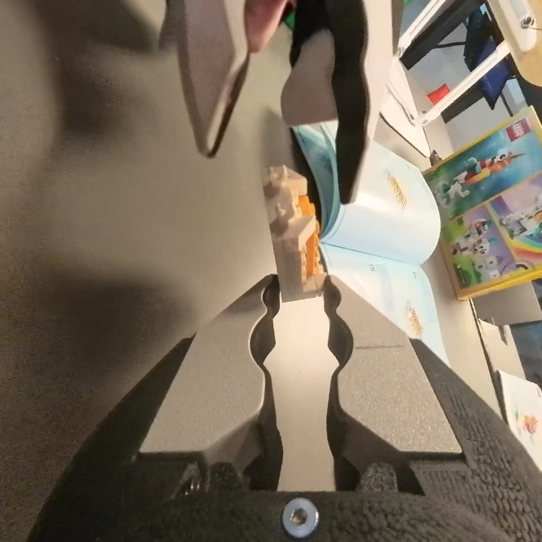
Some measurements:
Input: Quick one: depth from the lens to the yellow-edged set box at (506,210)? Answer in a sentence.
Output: The yellow-edged set box at (506,210) has a depth from the camera of 35 cm.
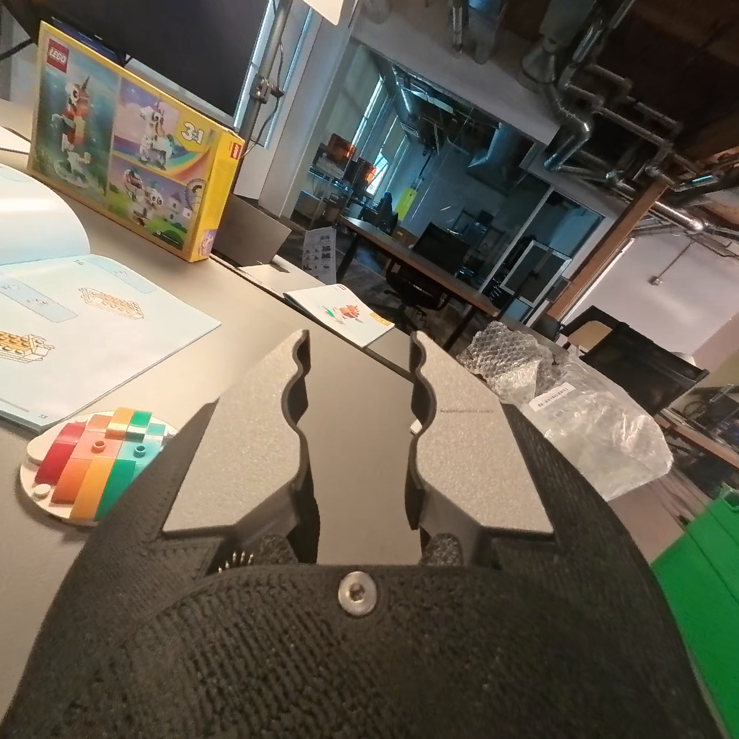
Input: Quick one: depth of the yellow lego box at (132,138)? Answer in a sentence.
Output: The yellow lego box at (132,138) has a depth from the camera of 33 cm.
